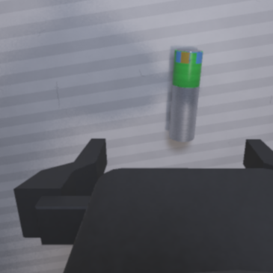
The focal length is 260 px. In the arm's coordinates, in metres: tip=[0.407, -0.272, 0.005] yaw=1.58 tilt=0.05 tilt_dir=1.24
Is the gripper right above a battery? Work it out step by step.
Battery: at (184, 93)
Where the gripper would land: (161, 96)
Gap right in the image ~ 0.015 m
Gap up in the image ~ 0.008 m
Image right, in the arm's axes = (cos(yaw), sin(yaw)) = (cos(1.58), sin(1.58)) = (-0.009, 1.000)
Image up, in the arm's axes = (-sin(yaw), cos(yaw)) = (-1.000, -0.009)
Move = gap right * image right + gap up * image up = 0.015 * (-0.009, 1.000) + 0.008 * (-1.000, -0.009) = (-0.008, 0.015) m
Goal = tip + move = (0.407, -0.272) + (-0.008, 0.015) = (0.399, -0.257) m
Length of the move = sqrt((-0.008)**2 + 0.015**2) = 0.017 m
Lined up (within 0.02 m)? 0.017 < 0.02, so yes
